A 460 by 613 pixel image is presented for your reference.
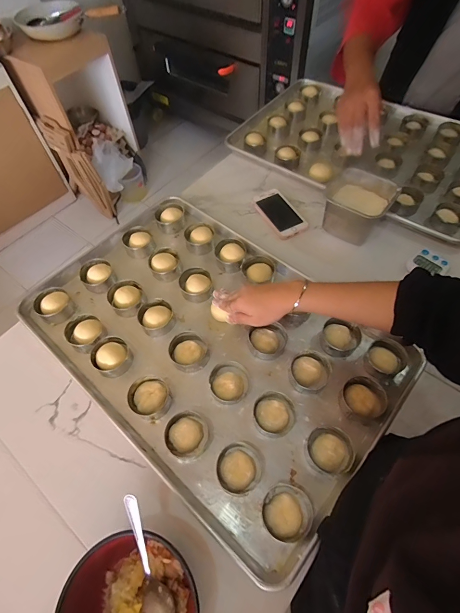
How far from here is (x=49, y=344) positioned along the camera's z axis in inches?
21.79

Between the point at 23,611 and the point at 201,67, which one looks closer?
the point at 23,611

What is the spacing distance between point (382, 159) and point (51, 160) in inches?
65.18

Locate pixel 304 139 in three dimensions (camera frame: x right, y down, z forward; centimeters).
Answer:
(18.4, -41.4, 80.8)

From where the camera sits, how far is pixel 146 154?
2.156 m

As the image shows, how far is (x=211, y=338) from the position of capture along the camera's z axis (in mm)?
564

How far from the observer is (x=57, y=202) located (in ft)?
6.098

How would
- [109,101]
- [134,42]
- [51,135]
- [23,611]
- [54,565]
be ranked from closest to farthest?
1. [23,611]
2. [54,565]
3. [51,135]
4. [109,101]
5. [134,42]

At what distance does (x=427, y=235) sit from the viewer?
0.642 meters

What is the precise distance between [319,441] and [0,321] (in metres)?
1.628

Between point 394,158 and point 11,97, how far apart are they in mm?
1595

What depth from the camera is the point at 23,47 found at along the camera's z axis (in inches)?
57.12

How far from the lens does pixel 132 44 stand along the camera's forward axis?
1.952 meters

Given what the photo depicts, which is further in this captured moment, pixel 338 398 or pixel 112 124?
pixel 112 124

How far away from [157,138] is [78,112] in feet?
1.642

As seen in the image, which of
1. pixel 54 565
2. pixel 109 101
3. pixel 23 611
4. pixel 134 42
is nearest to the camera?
pixel 23 611

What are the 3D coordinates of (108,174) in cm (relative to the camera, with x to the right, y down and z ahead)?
(-65.7, -71.1, 175.9)

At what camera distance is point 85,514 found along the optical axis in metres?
0.435

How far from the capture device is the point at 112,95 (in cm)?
169.6

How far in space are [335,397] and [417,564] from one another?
1.076 feet

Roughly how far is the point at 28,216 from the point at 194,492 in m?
1.864

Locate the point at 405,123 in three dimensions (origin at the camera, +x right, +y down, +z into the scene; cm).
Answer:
(42.3, -44.2, 78.8)

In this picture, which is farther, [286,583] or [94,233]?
[94,233]
